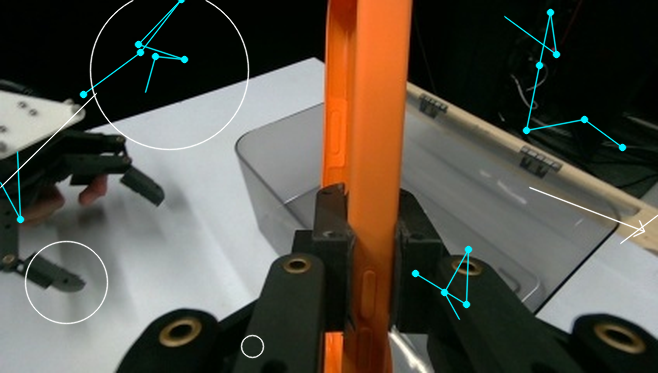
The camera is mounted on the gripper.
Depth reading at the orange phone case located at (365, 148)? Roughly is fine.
0.07 meters
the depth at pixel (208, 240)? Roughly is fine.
0.33 meters
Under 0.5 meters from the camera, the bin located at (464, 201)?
Yes
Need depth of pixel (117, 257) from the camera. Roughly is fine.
0.32 meters
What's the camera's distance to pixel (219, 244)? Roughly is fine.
0.32 meters
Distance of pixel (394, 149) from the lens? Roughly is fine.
0.07 meters
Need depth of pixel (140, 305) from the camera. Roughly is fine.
0.28 meters
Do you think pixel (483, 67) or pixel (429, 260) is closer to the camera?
Pixel (429, 260)
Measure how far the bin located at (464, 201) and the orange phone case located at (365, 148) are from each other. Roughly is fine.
0.31 meters
